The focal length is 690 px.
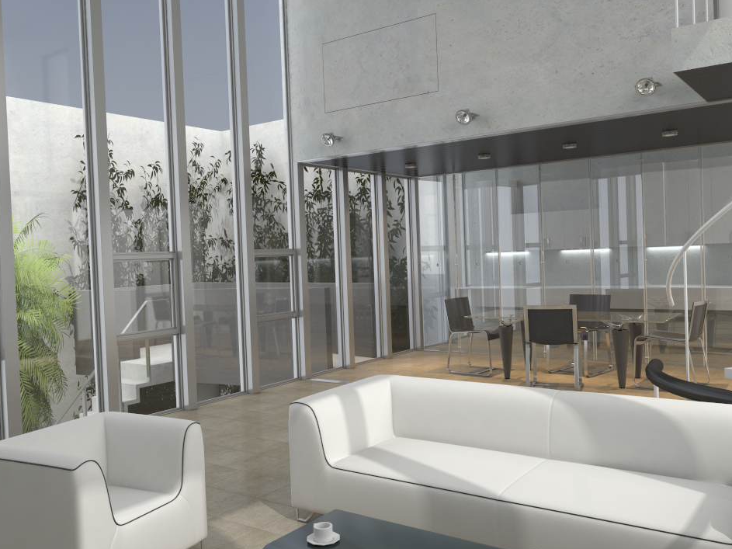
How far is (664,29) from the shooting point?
19.5ft

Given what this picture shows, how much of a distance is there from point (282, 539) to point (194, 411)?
4416mm

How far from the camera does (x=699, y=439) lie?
3.34 metres

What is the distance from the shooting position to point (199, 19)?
7347 millimetres

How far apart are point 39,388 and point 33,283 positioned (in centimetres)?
90

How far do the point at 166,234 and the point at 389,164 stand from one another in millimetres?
3279

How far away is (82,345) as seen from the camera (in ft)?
20.3

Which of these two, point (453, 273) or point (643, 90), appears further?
point (453, 273)

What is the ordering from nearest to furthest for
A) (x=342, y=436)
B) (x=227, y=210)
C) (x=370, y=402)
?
(x=342, y=436), (x=370, y=402), (x=227, y=210)

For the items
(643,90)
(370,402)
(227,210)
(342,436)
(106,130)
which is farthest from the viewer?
(227,210)

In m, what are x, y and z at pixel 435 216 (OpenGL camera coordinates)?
(1.05, 0.89, -10.50)

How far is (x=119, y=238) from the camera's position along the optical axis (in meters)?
6.51

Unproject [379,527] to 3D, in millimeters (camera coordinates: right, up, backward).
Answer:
(58, -1048, -2856)

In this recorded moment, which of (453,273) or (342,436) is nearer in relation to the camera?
(342,436)

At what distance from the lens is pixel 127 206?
6.59 m

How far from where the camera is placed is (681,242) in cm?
850

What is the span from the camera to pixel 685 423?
3392 mm

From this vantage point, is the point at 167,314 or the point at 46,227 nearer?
the point at 46,227

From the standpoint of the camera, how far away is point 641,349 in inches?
308

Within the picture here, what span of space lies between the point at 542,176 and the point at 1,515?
794 cm

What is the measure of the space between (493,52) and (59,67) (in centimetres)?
408

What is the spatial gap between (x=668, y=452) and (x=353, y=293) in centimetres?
636

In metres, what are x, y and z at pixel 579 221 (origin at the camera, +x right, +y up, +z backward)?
(2.86, 0.71, -9.23)
